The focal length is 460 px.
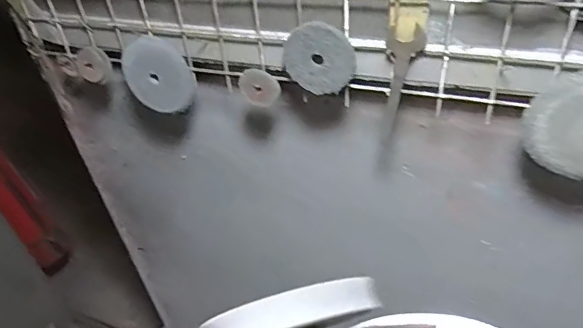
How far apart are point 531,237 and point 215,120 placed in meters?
0.514

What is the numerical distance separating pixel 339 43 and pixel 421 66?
0.313 ft

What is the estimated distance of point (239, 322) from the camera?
352 millimetres

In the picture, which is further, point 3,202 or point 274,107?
point 3,202

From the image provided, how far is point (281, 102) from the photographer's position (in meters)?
0.663

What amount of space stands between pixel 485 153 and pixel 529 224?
0.508ft

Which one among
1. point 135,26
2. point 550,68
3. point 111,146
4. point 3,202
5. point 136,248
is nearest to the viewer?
point 550,68

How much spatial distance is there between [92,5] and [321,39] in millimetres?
336

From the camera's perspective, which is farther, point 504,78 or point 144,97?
point 144,97

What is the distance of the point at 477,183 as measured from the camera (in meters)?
0.660

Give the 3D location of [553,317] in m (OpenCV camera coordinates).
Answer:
(0.420, 0.246, 0.739)

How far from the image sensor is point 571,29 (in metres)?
0.439

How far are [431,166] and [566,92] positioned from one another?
0.229 m

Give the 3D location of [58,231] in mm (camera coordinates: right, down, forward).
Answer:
(-914, 265, 1812)

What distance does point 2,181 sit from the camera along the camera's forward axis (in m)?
1.604

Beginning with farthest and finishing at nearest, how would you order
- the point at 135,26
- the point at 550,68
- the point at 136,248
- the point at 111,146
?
the point at 136,248 → the point at 111,146 → the point at 135,26 → the point at 550,68

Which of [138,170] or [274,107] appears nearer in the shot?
[274,107]

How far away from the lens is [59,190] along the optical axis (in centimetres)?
177.8

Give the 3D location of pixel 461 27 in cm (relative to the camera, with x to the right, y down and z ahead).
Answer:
(18.1, -14.5, 49.0)

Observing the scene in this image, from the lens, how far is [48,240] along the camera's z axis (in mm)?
1803

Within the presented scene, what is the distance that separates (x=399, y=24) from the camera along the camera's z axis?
1.634ft

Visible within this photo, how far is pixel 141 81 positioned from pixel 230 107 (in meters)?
0.130

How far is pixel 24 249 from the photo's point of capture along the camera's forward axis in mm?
1777
